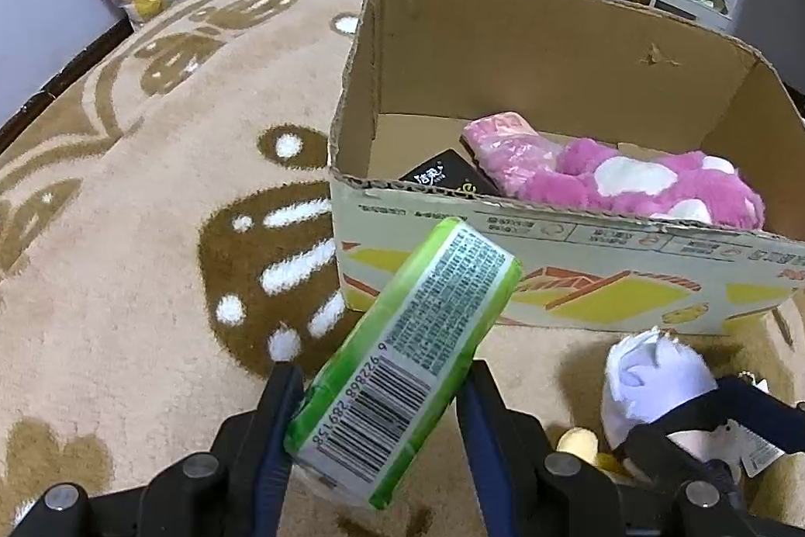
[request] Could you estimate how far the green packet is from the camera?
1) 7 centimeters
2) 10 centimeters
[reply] 2) 10 centimeters
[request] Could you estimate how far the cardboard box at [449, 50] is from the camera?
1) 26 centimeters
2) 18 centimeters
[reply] 1) 26 centimeters
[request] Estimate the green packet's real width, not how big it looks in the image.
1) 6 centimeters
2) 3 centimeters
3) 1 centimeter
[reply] 2) 3 centimeters
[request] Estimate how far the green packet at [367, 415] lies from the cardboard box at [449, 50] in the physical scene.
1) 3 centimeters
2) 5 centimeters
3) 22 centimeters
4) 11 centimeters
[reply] 3) 22 centimeters
